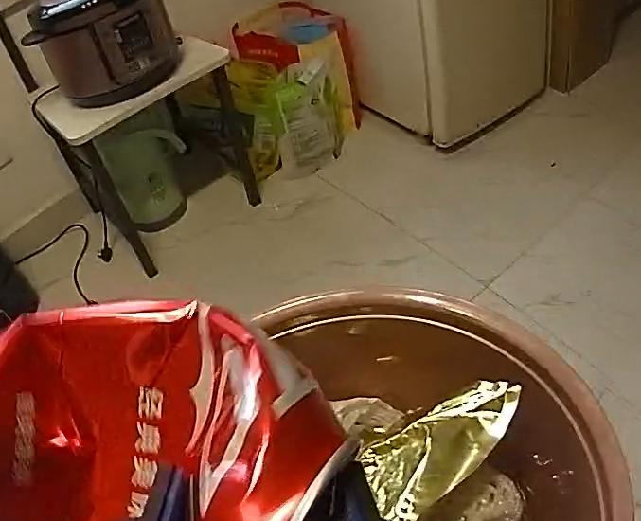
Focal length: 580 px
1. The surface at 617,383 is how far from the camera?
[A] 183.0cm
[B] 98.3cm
[B]
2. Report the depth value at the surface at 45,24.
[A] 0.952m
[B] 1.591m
[A]
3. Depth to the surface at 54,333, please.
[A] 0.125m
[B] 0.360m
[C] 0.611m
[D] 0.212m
[A]
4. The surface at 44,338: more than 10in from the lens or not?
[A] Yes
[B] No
[B]
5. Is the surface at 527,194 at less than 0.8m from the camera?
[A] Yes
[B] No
[B]
